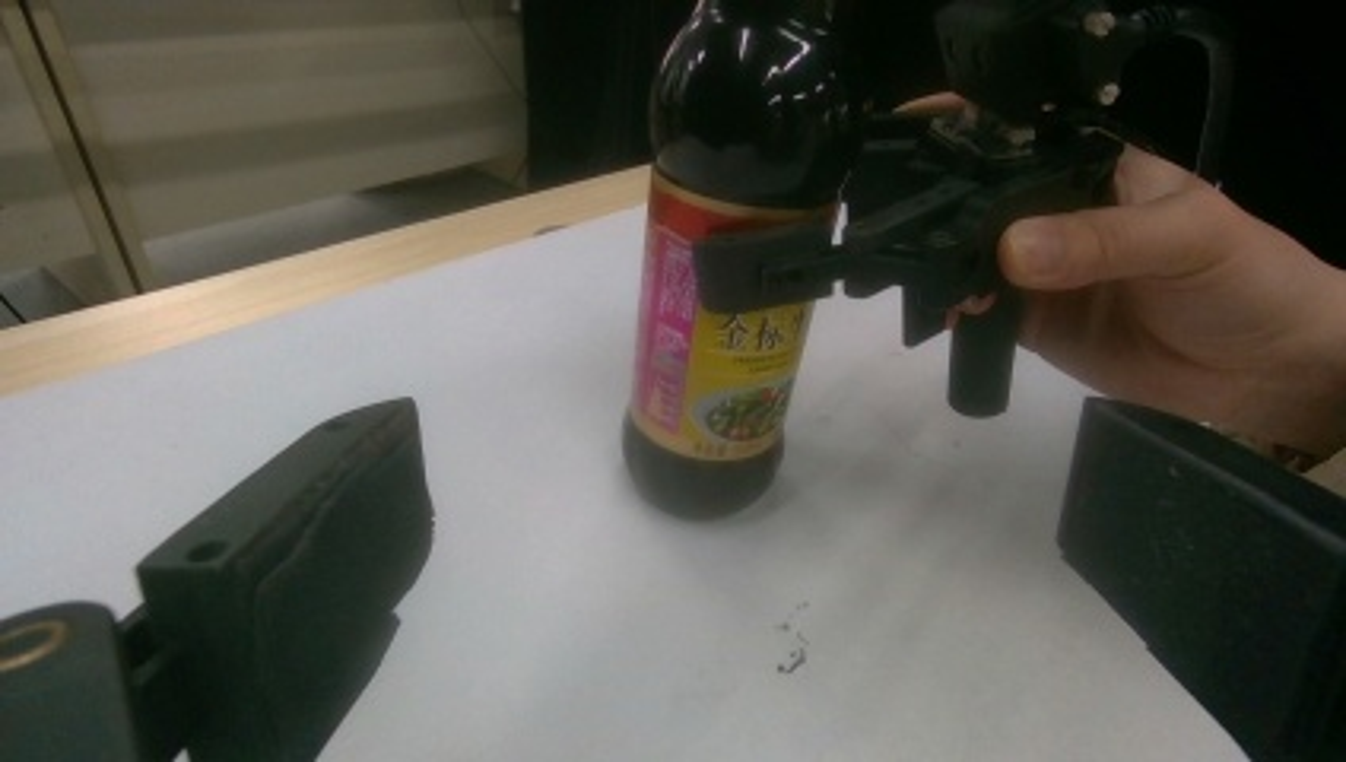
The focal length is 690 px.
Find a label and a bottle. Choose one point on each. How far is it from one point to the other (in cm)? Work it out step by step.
Label: pixel (715, 360), depth: about 22.5 cm
Bottle: pixel (753, 119), depth: about 18.3 cm
Gap in the image plane: about 6.3 cm
Depth gap = 22.5 - 18.3 = 4.2 cm
Total distance = sqrt(gap in the image plane^2 + depth gap^2) = sqrt(6.3^2 + 4.2^2) = 7.6 cm
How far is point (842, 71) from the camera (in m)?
0.18
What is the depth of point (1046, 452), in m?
0.33
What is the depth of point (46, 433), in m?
0.27
